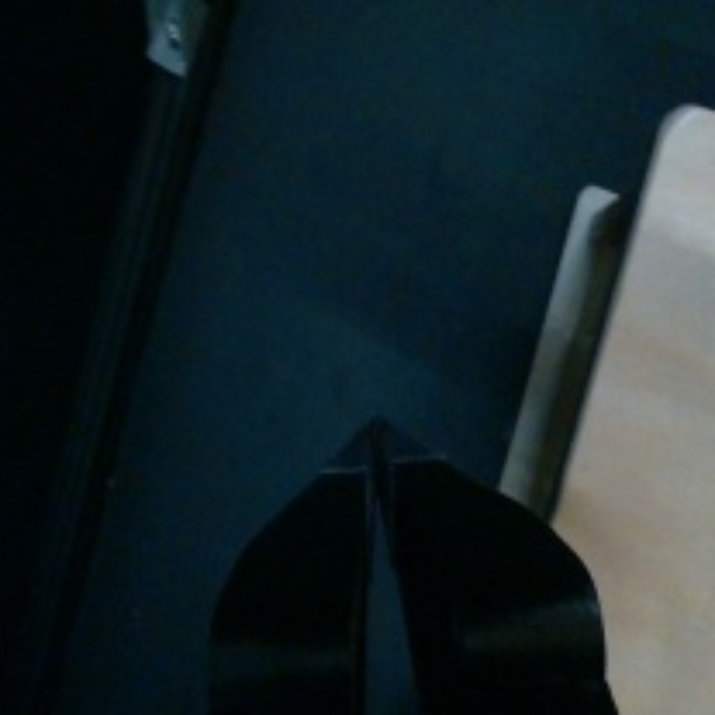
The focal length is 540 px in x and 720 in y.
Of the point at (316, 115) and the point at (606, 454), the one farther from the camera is the point at (316, 115).
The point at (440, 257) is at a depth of 29.0 centimeters.
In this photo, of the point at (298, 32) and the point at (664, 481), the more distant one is the point at (298, 32).
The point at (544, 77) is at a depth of 27.9 centimeters.
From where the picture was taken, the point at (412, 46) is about 29.1 centimeters away.
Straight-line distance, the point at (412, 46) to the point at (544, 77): 7.0 centimeters.
